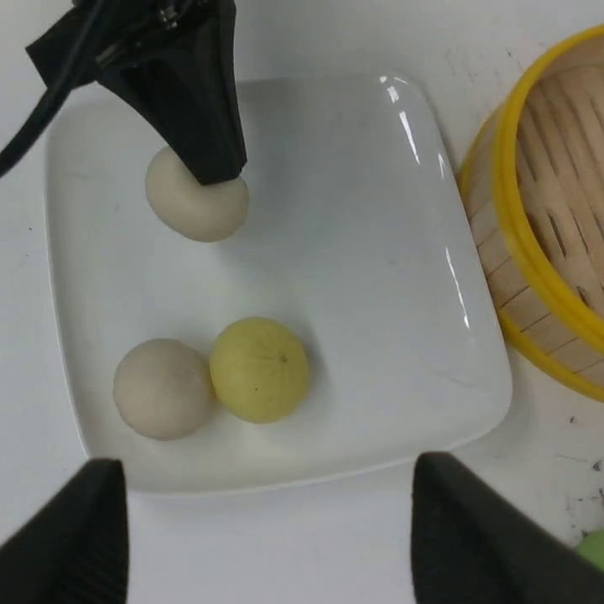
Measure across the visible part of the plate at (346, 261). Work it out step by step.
Physical size: about 24.2 cm
Edges: (56, 305), (474, 248)
Size in pixels = sqrt((474 - 56)^2 + (305 - 248)^2) = 422 px
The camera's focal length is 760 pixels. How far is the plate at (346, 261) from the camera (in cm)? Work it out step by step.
Depth = focal length * physical size / size in pixels = 760 * 24.2 / 422 = 43.6 cm
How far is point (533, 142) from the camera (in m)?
0.463
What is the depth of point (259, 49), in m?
0.499
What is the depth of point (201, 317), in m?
0.428
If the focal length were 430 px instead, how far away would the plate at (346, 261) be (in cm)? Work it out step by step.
Depth = focal length * physical size / size in pixels = 430 * 24.2 / 422 = 24.7 cm
